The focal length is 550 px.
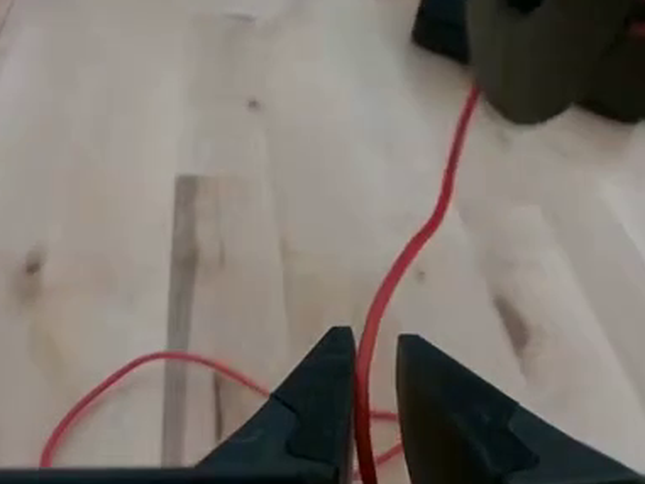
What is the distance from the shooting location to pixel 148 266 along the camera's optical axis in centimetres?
21.4

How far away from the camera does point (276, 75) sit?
0.319 metres

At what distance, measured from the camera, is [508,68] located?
0.392 feet

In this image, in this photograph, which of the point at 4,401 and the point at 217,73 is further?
the point at 217,73

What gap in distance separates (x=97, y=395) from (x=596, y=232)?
23.5 centimetres

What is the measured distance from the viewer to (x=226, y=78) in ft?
1.016

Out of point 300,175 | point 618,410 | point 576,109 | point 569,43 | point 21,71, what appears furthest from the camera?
point 576,109

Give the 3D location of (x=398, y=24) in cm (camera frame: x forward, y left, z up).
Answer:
(38.6, -5.3, 15.1)

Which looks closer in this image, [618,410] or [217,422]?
[217,422]

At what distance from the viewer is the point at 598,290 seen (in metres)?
0.243

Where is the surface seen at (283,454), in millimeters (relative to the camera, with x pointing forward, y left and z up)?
(60, 4, -23)

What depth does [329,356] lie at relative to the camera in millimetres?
91

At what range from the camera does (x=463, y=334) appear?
21.5 cm

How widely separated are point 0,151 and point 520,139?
0.870 feet

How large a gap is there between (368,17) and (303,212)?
201 mm

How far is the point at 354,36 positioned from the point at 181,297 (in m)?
0.232

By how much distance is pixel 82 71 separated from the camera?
29.4 centimetres
